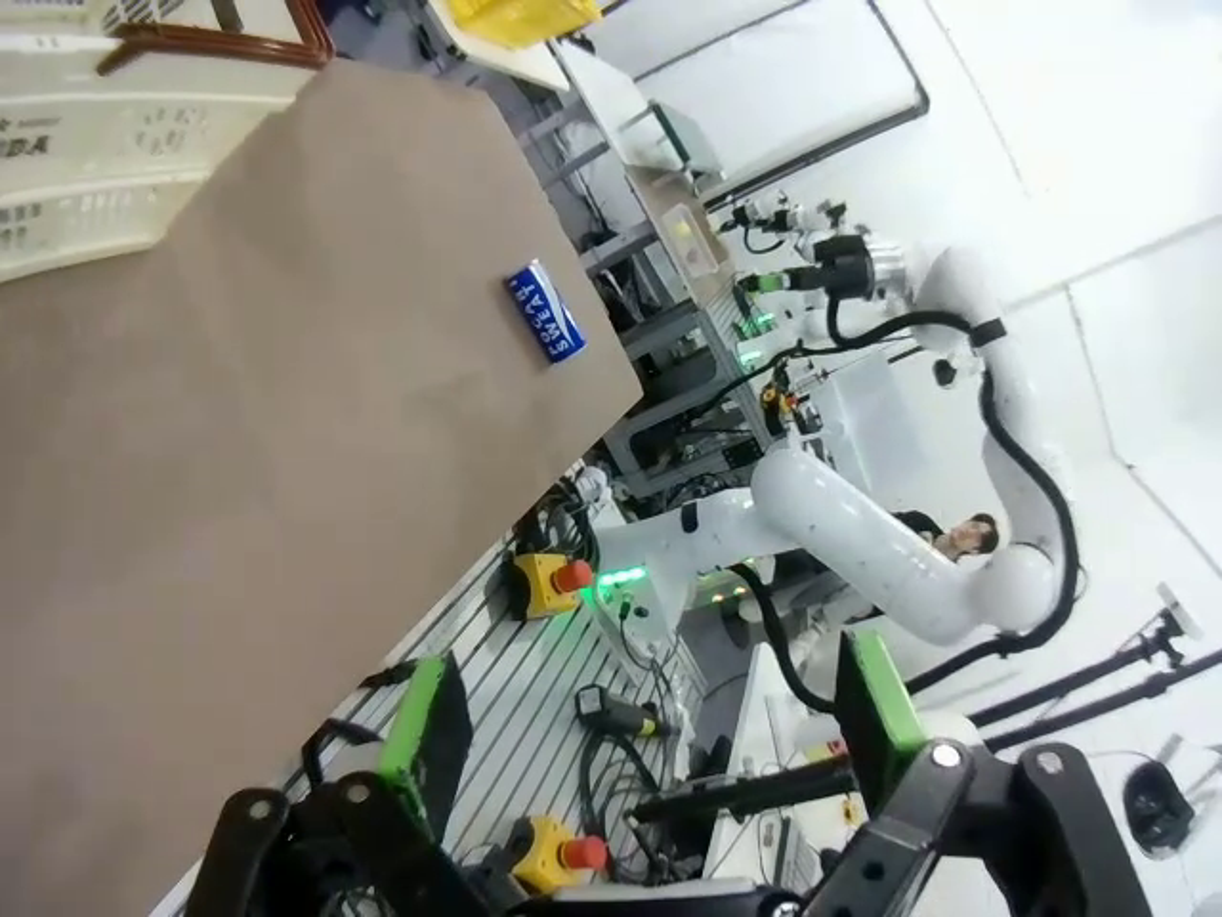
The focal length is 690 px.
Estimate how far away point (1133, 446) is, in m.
3.907
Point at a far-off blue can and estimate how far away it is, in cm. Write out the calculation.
Pixel: (531, 291)
Edge pixels: (520, 270), (571, 356)
Span in pixels = sqrt((571 - 520)^2 + (356 - 270)^2) = 100 px
Real span ≈ 13.1 cm
Distance from the camera = focal length * real span / span in pixels = 690 * 13.1 / 100 = 90.4 cm
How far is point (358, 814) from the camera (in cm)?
8.7
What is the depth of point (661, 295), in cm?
420.7
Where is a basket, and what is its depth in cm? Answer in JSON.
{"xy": [128, 96], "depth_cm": 23.4}
